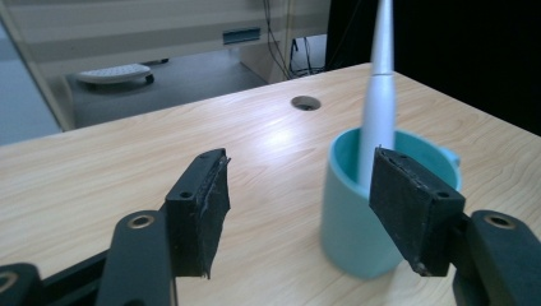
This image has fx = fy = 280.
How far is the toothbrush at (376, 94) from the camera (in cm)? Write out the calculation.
Actual size ≈ 2.0 cm
Edge pixels: (366, 93), (394, 96)
Apparent size = √((394 − 366)² + (96 − 93)²) = 28 px
Depth = focal length × actual size ÷ apparent size = 280 × 2.0 ÷ 28 = 20.0 cm
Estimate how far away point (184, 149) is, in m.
0.351
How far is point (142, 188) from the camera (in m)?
0.298
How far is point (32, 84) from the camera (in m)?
1.089
